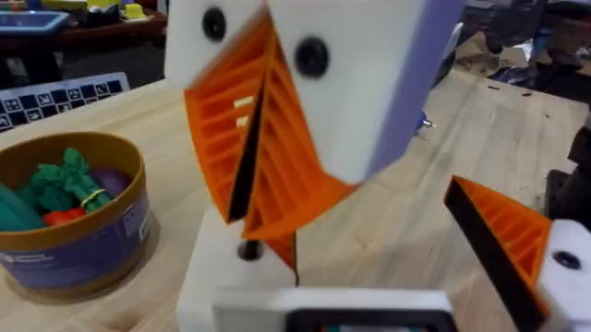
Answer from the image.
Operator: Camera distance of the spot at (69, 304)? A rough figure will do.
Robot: 29 cm.
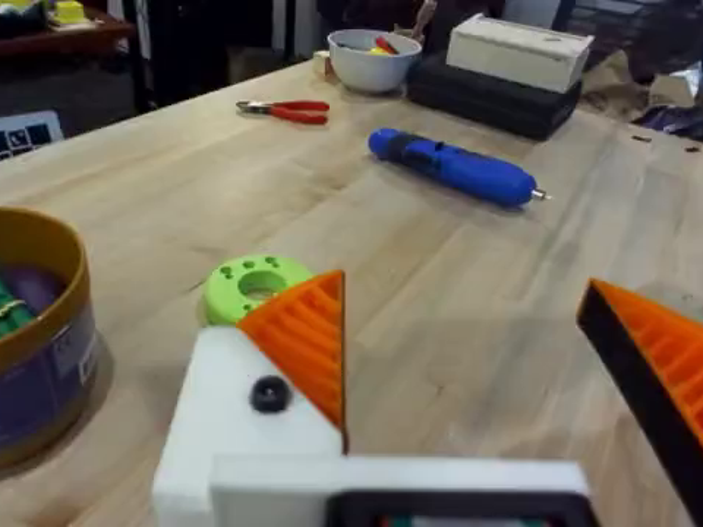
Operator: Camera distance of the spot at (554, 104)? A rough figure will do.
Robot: 74 cm.
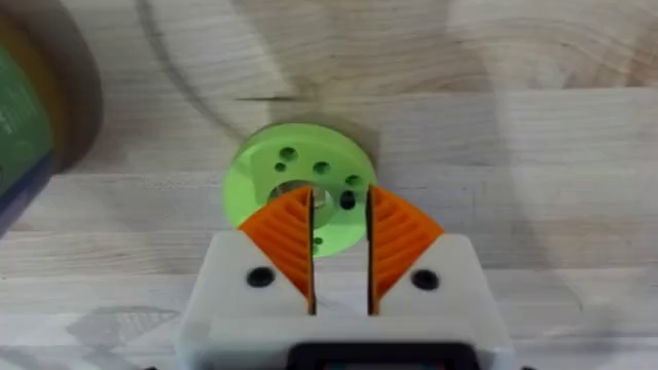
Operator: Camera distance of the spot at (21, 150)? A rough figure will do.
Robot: 16 cm.
